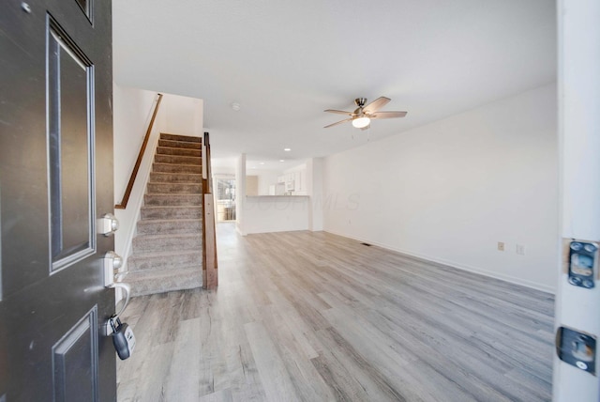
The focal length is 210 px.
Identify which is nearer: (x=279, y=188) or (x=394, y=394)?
(x=394, y=394)

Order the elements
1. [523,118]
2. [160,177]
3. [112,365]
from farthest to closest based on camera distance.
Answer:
[160,177] > [523,118] > [112,365]

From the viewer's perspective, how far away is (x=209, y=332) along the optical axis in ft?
5.78

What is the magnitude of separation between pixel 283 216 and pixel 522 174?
5.32 metres

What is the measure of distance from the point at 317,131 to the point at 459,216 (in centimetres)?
275

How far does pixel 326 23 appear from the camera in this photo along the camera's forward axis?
1559 mm

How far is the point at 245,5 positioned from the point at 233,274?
295cm

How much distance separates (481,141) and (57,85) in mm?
4025

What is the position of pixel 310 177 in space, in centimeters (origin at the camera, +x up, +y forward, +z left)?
(74, 674, -35)

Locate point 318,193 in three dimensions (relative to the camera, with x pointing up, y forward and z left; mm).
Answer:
(257, 6793, -590)

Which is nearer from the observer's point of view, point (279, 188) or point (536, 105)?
point (536, 105)

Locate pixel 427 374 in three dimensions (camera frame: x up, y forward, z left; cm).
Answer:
(-112, 137, -83)

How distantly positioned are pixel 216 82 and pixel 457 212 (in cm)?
381

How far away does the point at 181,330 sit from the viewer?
1.79 m

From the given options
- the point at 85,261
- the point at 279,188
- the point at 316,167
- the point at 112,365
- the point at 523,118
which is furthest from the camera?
the point at 279,188

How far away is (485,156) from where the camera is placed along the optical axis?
2.94 meters

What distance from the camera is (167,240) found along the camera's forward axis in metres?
2.75

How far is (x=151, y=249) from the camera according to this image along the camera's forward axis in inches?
106

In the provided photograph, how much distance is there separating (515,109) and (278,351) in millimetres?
3820

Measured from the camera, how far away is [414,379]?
4.36ft

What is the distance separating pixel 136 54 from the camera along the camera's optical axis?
1894 mm

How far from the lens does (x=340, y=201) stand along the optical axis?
6055 millimetres

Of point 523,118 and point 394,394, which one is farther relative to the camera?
point 523,118
